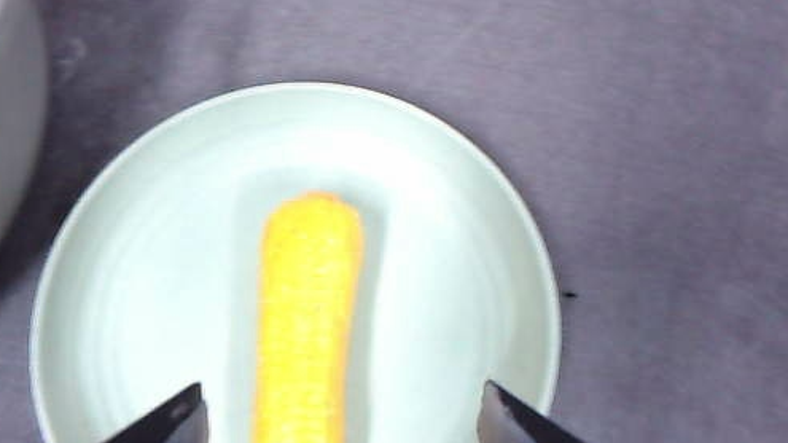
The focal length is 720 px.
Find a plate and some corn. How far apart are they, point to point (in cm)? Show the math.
Plate: at (147, 311), depth ~ 29.8 cm
Corn: at (312, 241), depth ~ 26.6 cm
Difference in the image plane ~ 7.6 cm
Depth difference = 29.8 - 26.6 = 3.2 cm
Total distance = sqrt(difference in the image plane**2 + depth difference**2) = sqrt(7.6**2 + 3.2**2) = 8.2 cm
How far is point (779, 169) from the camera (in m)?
0.31
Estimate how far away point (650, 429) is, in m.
0.28
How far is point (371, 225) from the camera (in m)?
0.30
